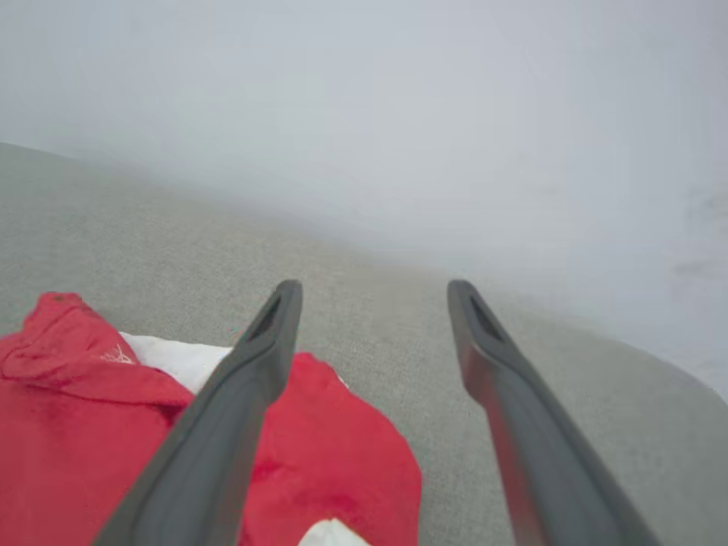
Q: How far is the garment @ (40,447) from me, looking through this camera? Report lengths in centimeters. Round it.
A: ~20 cm
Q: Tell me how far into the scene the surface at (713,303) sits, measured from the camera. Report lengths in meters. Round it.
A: ~0.48 m
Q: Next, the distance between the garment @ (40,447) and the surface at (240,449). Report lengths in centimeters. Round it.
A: ~21 cm
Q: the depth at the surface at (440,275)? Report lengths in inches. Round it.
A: ~24 in
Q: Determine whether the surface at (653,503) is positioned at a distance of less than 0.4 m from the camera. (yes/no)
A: yes
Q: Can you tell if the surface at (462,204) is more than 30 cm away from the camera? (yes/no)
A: yes
